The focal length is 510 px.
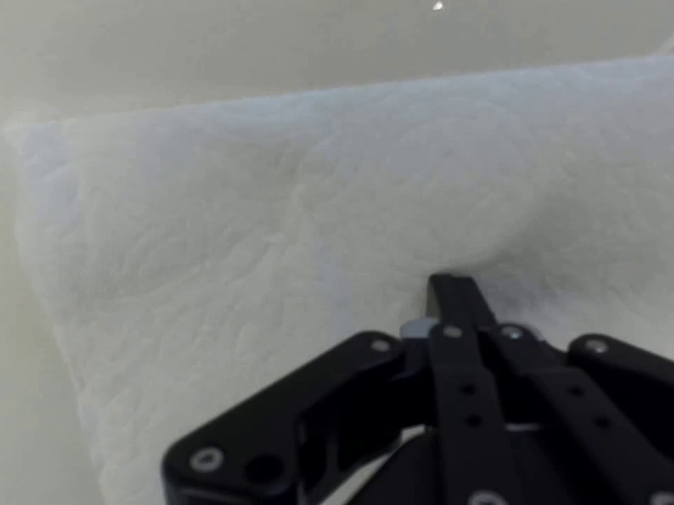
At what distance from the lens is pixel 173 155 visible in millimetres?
156

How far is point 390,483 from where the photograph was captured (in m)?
0.083

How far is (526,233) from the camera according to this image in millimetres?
161

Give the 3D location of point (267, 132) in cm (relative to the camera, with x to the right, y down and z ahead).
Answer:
(-2.0, -3.6, 15.4)

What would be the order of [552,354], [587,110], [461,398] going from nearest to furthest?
[461,398], [552,354], [587,110]

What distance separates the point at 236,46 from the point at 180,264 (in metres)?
0.067

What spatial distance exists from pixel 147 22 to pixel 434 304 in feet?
0.373

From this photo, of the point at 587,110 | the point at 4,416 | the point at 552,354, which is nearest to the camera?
the point at 552,354

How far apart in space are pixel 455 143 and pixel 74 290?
0.127 metres

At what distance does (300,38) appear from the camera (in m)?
0.147

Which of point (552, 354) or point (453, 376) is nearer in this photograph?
point (453, 376)

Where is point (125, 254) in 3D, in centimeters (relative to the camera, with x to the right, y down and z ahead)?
(-6.5, 0.1, 16.1)

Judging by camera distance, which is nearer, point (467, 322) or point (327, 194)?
point (467, 322)

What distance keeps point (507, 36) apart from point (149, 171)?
0.367 feet

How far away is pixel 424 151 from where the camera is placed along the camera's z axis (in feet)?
0.509

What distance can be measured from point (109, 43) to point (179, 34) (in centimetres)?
2.0

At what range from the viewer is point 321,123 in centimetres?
15.3

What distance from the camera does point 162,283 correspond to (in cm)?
16.5

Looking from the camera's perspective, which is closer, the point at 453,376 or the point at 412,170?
the point at 453,376

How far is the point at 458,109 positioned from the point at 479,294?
56mm

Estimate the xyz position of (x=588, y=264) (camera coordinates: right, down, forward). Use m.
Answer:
(0.081, 0.004, 0.163)

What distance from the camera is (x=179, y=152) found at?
156 mm

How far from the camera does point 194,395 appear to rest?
17.2cm
